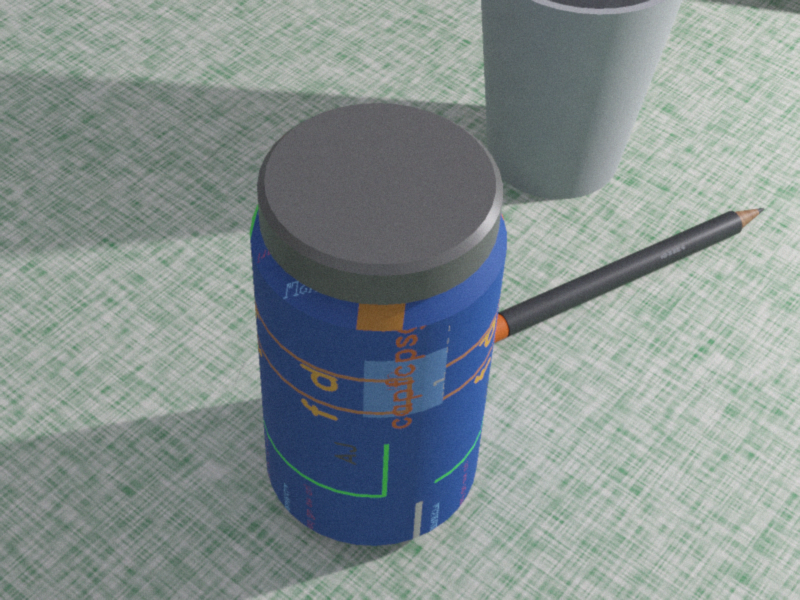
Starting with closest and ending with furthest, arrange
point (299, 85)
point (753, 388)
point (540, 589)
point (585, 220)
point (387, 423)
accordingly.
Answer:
point (387, 423)
point (540, 589)
point (753, 388)
point (585, 220)
point (299, 85)

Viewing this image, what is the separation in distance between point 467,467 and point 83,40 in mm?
289

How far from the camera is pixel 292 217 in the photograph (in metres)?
0.34

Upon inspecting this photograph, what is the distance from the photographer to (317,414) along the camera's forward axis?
37.2cm

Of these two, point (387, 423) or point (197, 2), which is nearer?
point (387, 423)

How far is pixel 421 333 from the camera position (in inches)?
13.50

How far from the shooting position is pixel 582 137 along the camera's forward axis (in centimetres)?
50.2

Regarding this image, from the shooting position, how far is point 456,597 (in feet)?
1.36

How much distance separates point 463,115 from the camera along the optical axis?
56.4cm

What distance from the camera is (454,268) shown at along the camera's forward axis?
33.5 cm

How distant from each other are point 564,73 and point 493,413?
0.12m

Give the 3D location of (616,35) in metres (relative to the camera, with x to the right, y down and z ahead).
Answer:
(0.075, -0.091, 0.460)

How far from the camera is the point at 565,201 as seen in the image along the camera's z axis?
53.2 centimetres

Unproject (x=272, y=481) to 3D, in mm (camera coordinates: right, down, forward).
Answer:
(-41, 58, 428)

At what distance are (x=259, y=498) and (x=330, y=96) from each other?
20.3 centimetres

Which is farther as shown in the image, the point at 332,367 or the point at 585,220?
the point at 585,220

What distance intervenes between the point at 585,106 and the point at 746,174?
9.6cm

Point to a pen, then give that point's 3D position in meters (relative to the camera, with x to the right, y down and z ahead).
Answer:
(621,272), at (0.082, -0.010, 0.495)
